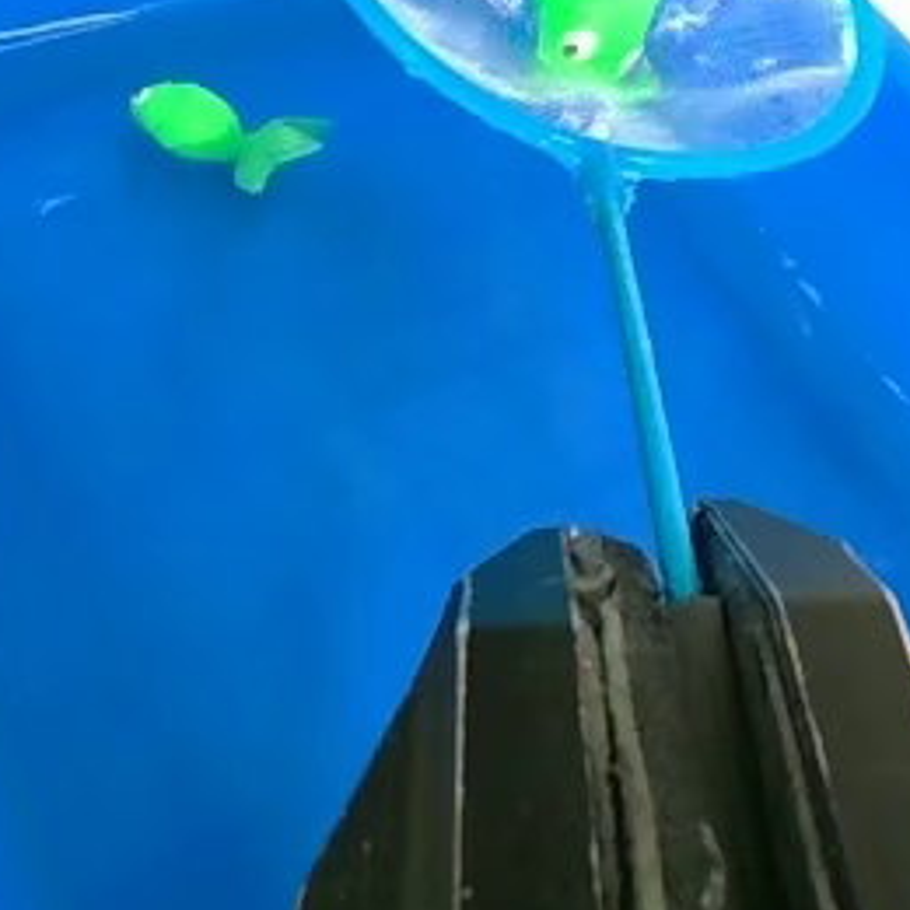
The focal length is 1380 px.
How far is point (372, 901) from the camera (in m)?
0.061
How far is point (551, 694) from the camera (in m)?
0.068
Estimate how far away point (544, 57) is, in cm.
17.6
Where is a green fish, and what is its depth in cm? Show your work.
Location: (180, 117)
Edge pixels: (135, 113), (297, 159)
Span in pixels = √((297 - 135)² + (159 - 113)²) = 168 px
Real span ≈ 3.1 cm
Distance from the camera = focal length × real span / span in pixels = 1380 × 3.1 / 168 = 25.5 cm
